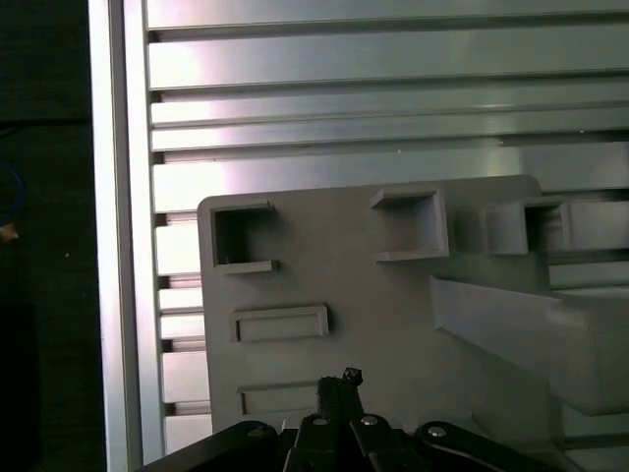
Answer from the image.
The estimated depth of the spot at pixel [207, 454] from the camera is 9.4 cm.
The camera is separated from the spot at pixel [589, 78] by 25.6 cm.
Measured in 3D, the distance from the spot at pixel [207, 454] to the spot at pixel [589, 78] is 31.0 cm.
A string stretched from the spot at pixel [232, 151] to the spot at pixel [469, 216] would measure 15.5 cm.
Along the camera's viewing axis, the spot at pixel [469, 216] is 24.3 cm out.
